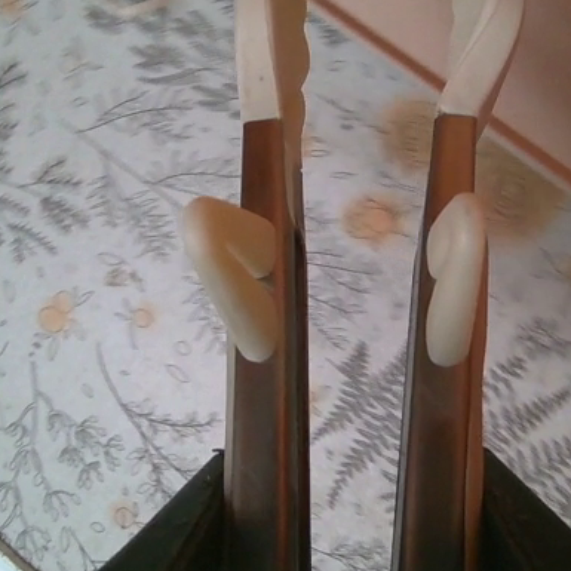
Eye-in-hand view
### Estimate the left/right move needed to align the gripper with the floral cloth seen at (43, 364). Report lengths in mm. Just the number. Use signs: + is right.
-133

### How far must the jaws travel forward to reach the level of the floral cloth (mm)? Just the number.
140

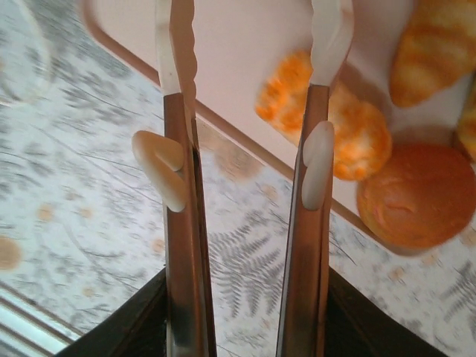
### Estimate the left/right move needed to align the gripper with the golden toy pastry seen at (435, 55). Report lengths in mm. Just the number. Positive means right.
138

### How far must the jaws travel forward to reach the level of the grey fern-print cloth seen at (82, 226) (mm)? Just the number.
162

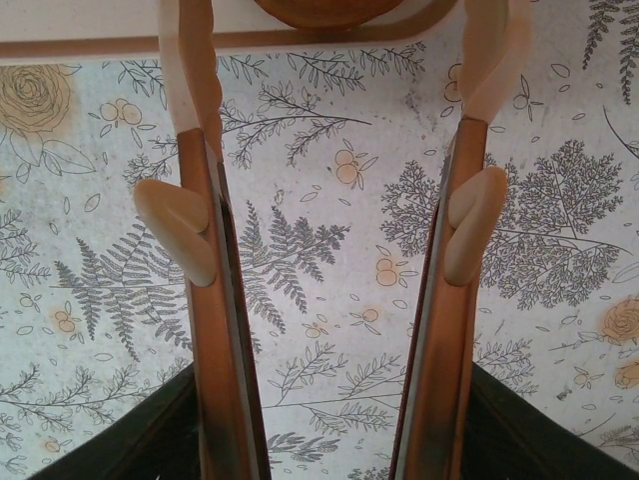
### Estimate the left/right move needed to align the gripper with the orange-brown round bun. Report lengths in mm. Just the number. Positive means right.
-4

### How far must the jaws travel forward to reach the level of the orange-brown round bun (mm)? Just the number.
95

